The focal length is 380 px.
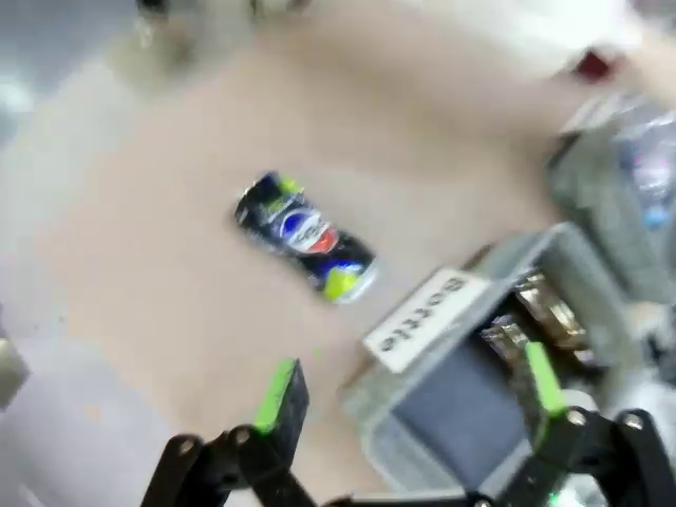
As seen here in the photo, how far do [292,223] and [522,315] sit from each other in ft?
0.771

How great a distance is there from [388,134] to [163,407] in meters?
0.364

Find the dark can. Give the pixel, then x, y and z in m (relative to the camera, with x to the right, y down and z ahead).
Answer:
[306,235], at (-0.026, -0.020, 0.320)

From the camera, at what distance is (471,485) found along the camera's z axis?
35.0cm

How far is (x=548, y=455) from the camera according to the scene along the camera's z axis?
0.075 meters

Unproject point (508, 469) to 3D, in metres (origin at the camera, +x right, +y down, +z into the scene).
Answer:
(0.192, 0.237, 0.356)

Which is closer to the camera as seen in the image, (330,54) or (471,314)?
(471,314)

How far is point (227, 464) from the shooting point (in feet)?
0.300

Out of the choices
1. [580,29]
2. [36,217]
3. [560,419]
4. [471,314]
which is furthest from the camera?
[580,29]

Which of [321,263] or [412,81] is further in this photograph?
[412,81]

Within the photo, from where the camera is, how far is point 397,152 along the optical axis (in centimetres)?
38.9

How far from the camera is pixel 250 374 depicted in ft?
1.139

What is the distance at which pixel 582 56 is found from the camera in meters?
0.428

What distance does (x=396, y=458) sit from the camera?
30.0 centimetres

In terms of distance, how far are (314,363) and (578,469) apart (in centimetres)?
28.9

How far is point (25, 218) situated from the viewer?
330 mm

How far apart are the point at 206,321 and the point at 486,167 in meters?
0.338

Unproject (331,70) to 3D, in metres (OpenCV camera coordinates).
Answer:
(-0.008, -0.211, 0.393)
